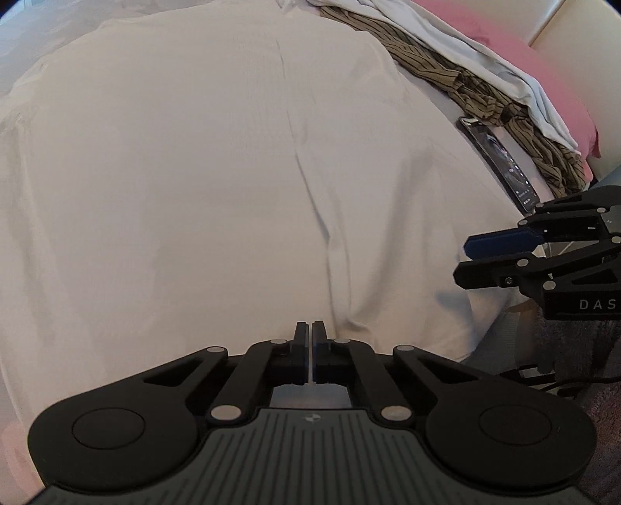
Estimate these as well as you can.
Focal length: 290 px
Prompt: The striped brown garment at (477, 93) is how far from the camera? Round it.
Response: 36 centimetres

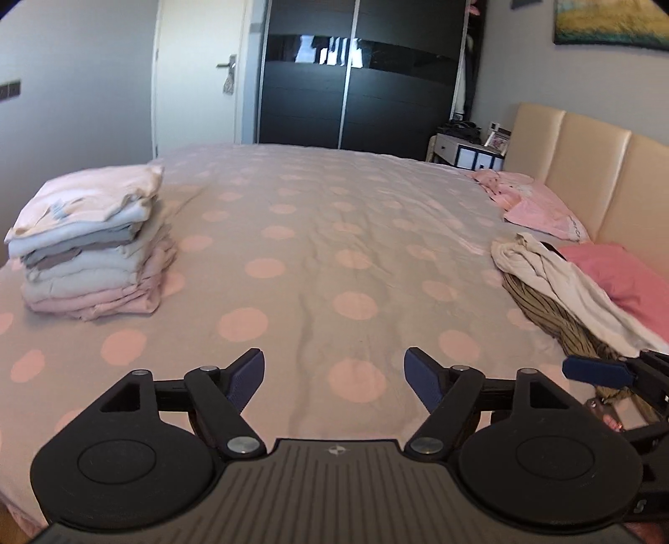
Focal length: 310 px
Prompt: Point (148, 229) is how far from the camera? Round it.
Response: 44 centimetres

